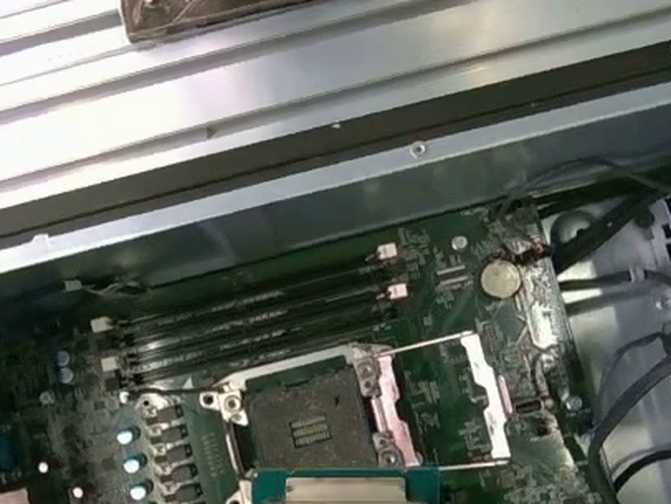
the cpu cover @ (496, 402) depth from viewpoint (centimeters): 33.2
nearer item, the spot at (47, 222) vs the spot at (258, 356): spot at (47, 222)
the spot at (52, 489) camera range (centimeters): 32.0
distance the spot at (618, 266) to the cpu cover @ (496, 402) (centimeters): 10.5
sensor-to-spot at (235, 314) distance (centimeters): 33.6
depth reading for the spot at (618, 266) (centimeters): 36.4
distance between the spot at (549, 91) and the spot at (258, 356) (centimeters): 19.5
